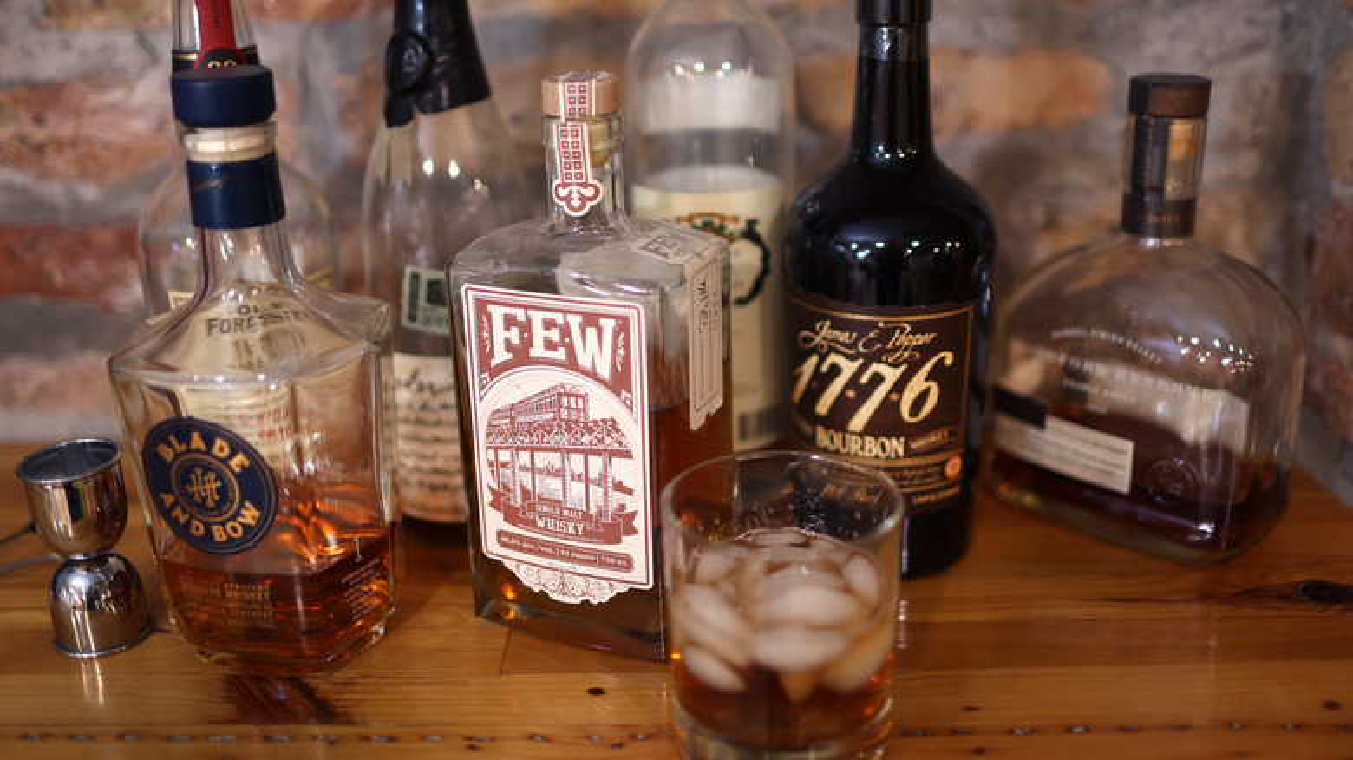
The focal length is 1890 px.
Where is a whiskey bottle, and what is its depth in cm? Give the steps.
Position in the image: (259, 415)
Edge pixels: (222, 66), (290, 670)
Size in pixels = sqrt((290 - 222)^2 + (670 - 66)^2) = 608 px
True size ≈ 23.6 cm
Distance = focal length * true size / size in pixels = 1890 * 23.6 / 608 = 73.4 cm
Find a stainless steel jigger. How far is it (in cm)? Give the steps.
Position in the image: (85, 545)
Edge pixels: (66, 441), (106, 653)
Size in pixels = sqrt((106 - 66)^2 + (653 - 441)^2) = 216 px
True size ≈ 8.6 cm
Distance = focal length * true size / size in pixels = 1890 * 8.6 / 216 = 75.2 cm
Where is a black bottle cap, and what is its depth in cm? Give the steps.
Position in the image: (222, 96)
Edge pixels: (174, 98), (273, 94)
Size in pixels = sqrt((273 - 174)^2 + (98 - 94)^2) = 99 px
True size ≈ 3.5 cm
Distance = focal length * true size / size in pixels = 1890 * 3.5 / 99 = 66.8 cm
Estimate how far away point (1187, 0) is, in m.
0.887
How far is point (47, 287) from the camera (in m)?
0.957
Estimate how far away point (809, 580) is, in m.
0.669
